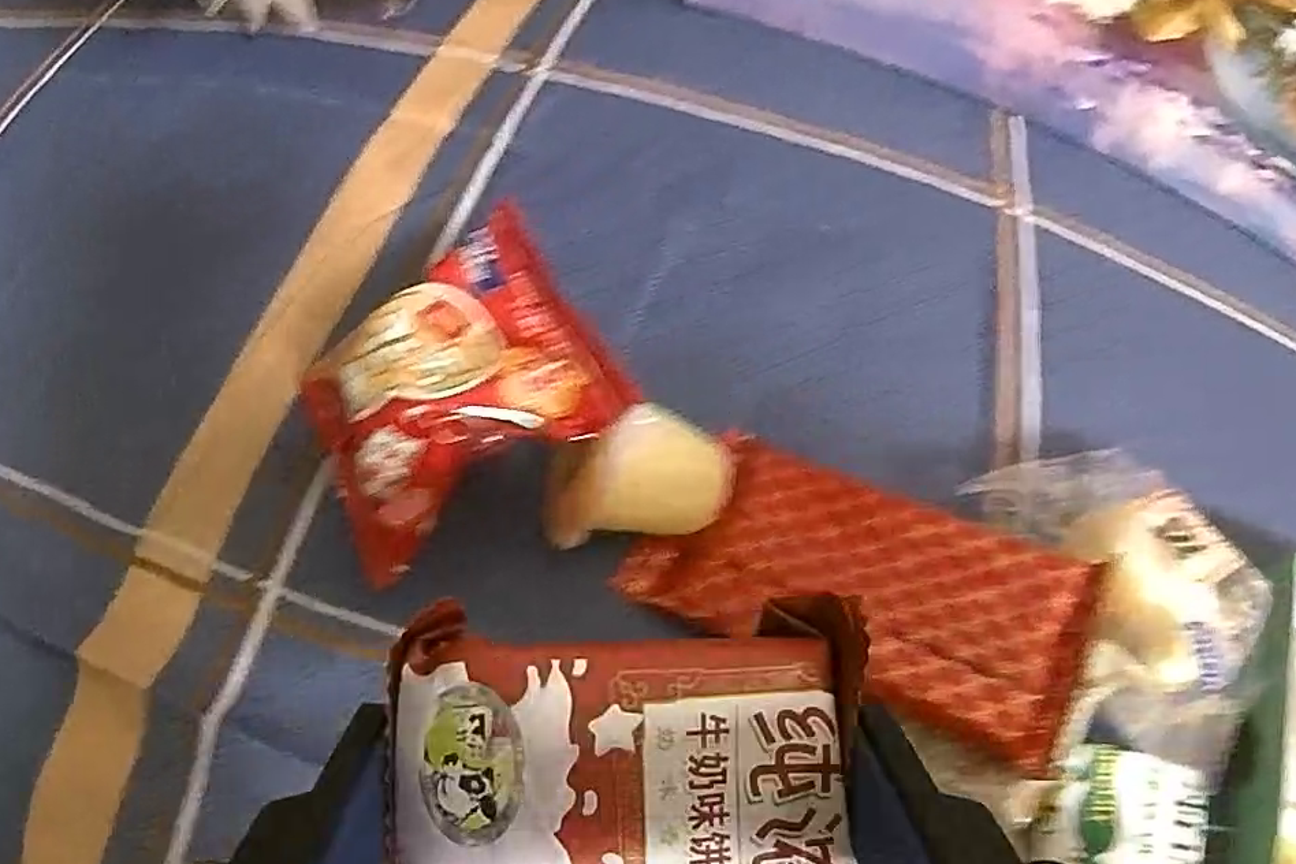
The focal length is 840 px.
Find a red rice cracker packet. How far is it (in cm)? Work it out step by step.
Position in the image: (472, 360)
Opposite edges: (335, 473), (569, 305)
Apparent size = √((569 − 335)² + (473 − 305)²) = 288 px
Real size ≈ 7.1 cm
Distance = focal length × real size / apparent size = 840 × 7.1 / 288 = 20.7 cm
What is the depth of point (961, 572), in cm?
19.4
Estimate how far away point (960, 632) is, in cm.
18.5
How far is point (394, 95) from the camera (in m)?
0.293
